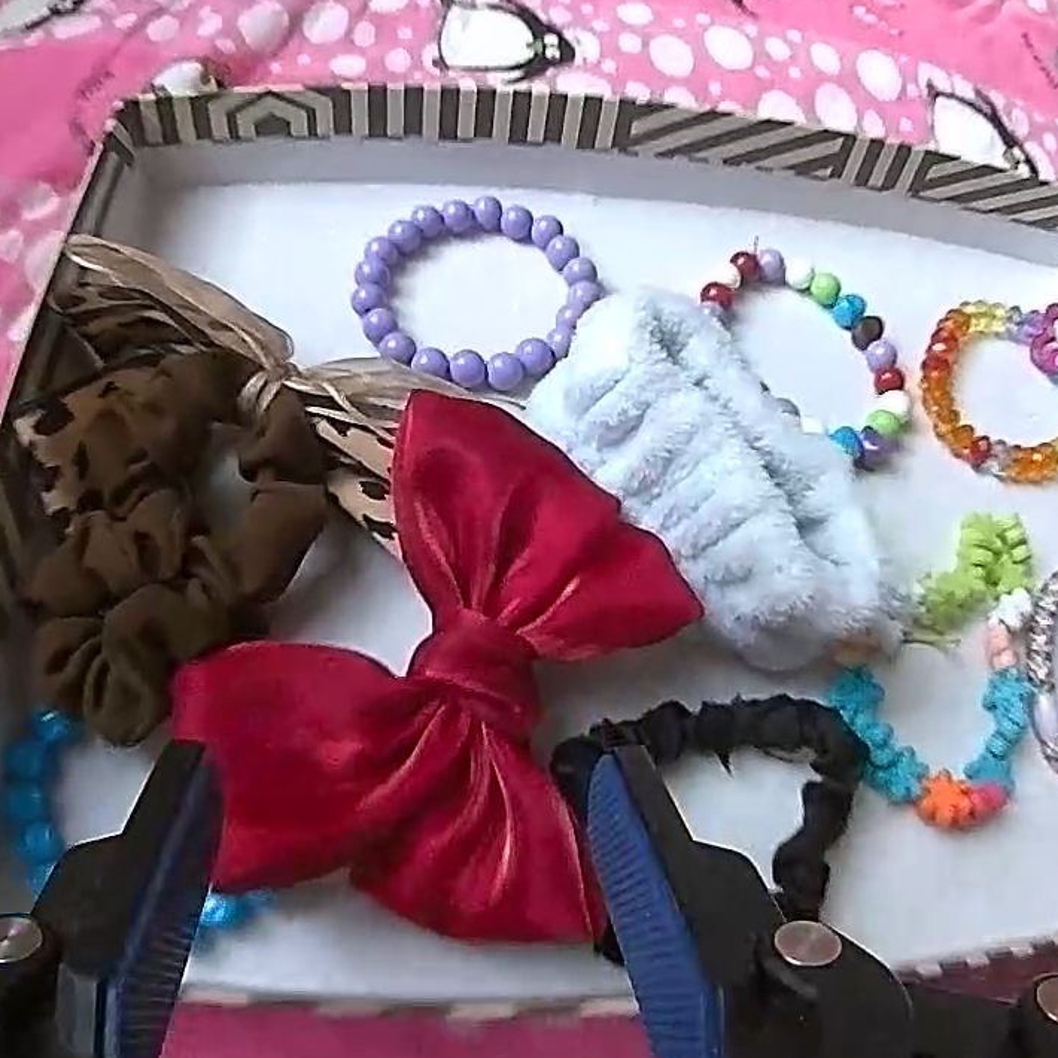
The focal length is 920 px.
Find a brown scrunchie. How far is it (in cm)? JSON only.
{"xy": [143, 589], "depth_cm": 16.7}
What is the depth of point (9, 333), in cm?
23.4
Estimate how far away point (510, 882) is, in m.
0.152
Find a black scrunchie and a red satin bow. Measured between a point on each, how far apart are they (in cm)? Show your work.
Black scrunchie: pixel (797, 730), depth ≈ 17.1 cm
Red satin bow: pixel (416, 784), depth ≈ 15.9 cm
Offset across the image ≈ 7.7 cm
Depth offset = 17.1 − 15.9 = 1.2 cm
Total distance = √(offset across the image² + depth offset²) = √(7.7² + 1.2²) = 7.8 cm
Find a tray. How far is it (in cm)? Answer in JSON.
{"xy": [260, 192], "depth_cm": 25.9}
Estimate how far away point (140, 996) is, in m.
0.078
